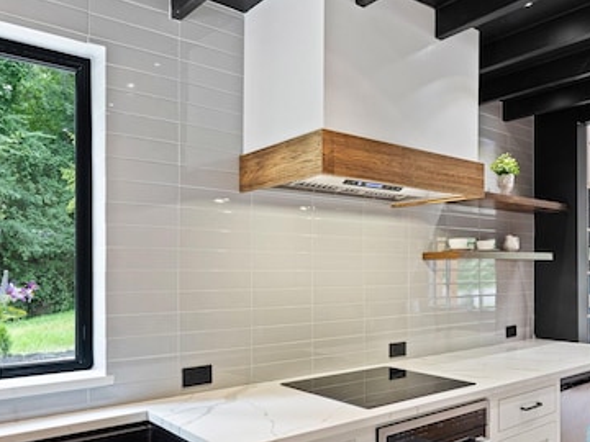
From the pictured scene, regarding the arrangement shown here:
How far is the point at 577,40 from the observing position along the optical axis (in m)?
2.37

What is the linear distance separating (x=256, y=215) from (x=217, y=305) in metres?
0.42

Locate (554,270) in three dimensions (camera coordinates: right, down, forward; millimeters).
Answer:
(1729, 332, 3418)

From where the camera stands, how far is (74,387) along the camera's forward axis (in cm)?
189

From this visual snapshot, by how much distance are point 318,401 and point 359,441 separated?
255 millimetres

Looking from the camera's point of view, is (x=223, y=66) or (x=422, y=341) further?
(x=422, y=341)

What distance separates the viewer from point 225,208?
2.27 metres

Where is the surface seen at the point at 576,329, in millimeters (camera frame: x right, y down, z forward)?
(1817, 702, 3278)

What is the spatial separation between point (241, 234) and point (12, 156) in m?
0.88

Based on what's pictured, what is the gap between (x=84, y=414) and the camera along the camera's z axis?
6.05ft

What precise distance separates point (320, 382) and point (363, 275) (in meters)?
0.62

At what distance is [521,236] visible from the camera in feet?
11.5

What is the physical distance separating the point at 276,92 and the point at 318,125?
32 centimetres

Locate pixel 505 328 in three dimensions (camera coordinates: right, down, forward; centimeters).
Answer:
(137, 70, 333)

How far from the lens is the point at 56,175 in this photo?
210cm

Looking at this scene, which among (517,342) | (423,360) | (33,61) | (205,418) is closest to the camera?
(205,418)

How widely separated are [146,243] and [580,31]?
2055mm

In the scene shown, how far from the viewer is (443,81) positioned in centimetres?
239

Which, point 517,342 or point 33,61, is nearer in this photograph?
point 33,61

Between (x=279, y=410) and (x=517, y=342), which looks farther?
(x=517, y=342)

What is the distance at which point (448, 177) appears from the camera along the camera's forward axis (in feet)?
7.76

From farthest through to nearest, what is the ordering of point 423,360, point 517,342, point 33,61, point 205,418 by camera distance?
point 517,342 → point 423,360 → point 33,61 → point 205,418

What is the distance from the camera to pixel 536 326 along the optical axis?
350 centimetres
